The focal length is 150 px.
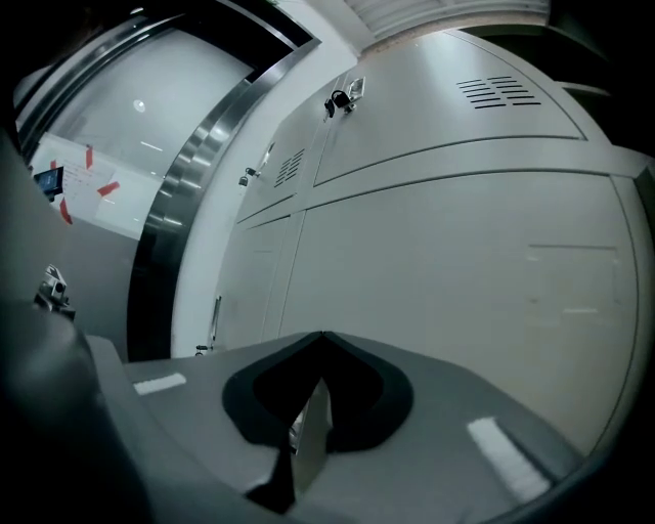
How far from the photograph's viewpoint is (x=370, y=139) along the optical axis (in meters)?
0.111

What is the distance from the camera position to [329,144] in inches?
5.95

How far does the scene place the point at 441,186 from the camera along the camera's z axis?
66 mm

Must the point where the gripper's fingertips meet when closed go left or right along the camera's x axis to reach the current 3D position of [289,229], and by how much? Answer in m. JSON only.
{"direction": "left", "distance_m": 0.033}

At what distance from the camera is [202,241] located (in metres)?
0.335

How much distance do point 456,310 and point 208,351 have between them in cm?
44.7

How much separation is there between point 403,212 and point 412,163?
34mm

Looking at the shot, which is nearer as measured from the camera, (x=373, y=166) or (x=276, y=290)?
(x=373, y=166)

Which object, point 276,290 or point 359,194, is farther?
point 276,290

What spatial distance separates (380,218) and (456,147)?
80 millimetres

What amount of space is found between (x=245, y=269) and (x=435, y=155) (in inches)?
9.80

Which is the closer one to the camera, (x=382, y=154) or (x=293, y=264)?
(x=382, y=154)

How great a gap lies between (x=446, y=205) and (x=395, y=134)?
75 millimetres

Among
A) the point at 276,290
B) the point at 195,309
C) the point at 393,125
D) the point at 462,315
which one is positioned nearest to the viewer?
the point at 462,315

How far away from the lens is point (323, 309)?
11.2cm

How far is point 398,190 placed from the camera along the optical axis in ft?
0.272

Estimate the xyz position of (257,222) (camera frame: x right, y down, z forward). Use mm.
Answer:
(-109, -56, 222)

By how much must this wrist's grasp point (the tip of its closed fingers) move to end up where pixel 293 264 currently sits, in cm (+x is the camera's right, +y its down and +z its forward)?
(-2.5, -4.8, 3.0)

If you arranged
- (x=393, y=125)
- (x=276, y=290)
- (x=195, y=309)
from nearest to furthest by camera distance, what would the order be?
(x=393, y=125), (x=276, y=290), (x=195, y=309)

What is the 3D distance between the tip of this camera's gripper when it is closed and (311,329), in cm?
1.0

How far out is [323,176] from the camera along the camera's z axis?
0.142 m

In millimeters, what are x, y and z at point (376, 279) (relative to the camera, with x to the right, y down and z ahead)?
(31, 14, 99)

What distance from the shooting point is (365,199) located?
11.2 centimetres

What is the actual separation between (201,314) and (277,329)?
356 mm

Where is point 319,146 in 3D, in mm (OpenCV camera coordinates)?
(-11, -133, 160)

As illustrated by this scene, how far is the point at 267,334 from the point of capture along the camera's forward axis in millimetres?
143

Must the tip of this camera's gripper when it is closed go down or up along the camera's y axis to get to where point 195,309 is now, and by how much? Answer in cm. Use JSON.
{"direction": "down", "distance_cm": 7.9}
